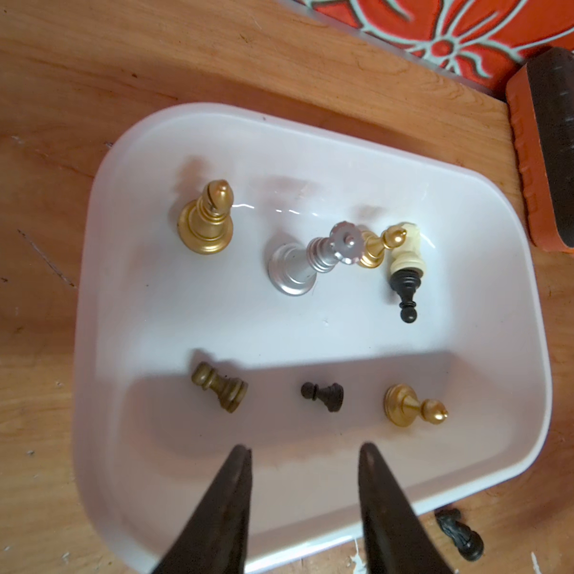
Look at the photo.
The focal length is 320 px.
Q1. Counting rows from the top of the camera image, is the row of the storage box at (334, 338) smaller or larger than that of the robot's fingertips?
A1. The row number is smaller for the storage box at (334, 338).

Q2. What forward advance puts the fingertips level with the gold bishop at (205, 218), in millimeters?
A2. Still 85 millimeters.

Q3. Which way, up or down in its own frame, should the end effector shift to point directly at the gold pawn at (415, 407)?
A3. In the gripper's own frame, pointing straight at the gold pawn at (415, 407) requires the gripper to move down.

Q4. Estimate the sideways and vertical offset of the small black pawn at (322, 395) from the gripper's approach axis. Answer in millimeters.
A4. Move the gripper 12 millimeters to the right and 55 millimeters down.

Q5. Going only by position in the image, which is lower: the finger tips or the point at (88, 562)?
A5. The point at (88, 562) is lower in the image.

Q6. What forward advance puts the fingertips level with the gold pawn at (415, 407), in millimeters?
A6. Still 86 millimeters.

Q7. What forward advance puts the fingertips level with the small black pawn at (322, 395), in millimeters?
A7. Still 77 millimeters.

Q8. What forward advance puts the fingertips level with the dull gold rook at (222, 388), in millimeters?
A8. Still 61 millimeters.

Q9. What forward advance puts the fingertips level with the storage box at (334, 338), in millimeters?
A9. Still 106 millimeters.

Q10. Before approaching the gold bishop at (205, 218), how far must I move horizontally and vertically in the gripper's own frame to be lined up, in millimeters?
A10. To center the gold bishop at (205, 218) on the tool axis, the gripper moves 46 millimeters to the left and 43 millimeters up.

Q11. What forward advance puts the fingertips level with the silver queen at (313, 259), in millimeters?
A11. Still 85 millimeters.

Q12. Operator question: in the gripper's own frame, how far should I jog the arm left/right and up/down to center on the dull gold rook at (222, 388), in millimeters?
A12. The alignment correction needed for the dull gold rook at (222, 388) in gripper coordinates is 41 millimeters to the left and 34 millimeters down.

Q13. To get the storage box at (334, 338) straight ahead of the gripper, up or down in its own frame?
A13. To aim directly at the storage box at (334, 338), the end effector must shift, in its own frame, down.

